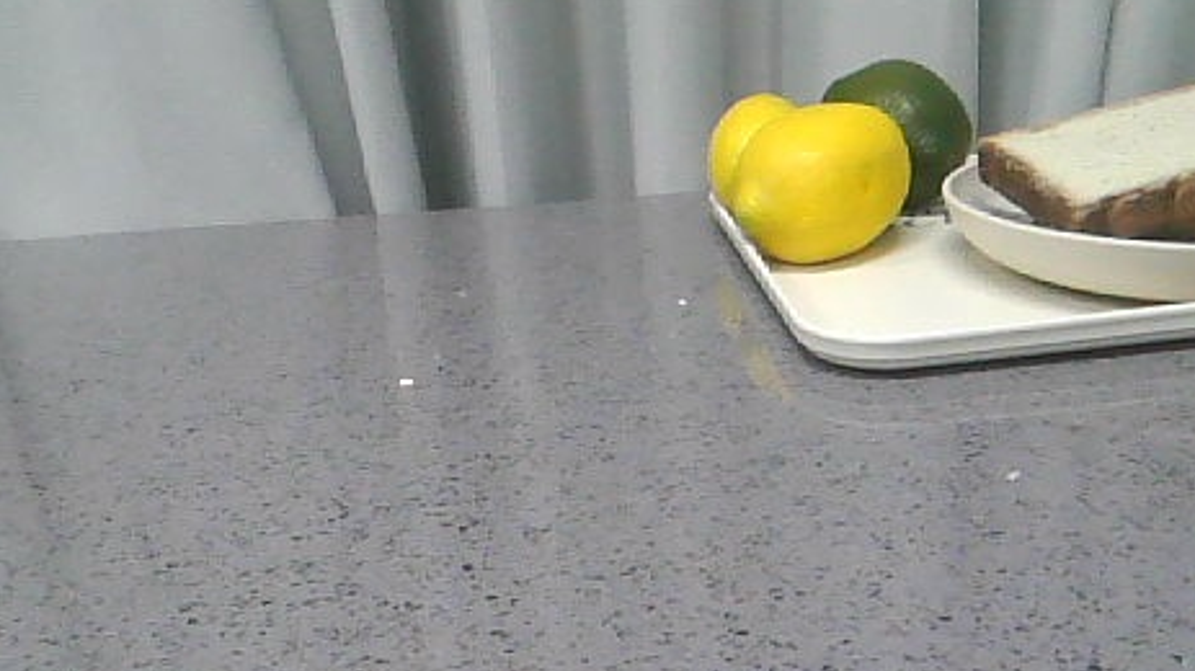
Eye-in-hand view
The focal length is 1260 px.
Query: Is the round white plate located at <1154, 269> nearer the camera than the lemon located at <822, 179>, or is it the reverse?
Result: the round white plate
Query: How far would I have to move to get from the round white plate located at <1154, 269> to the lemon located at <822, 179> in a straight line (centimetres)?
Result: roughly 13.5 cm
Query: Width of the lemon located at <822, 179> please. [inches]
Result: roughly 2.9 in
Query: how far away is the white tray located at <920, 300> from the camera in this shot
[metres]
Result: roughly 0.483 m
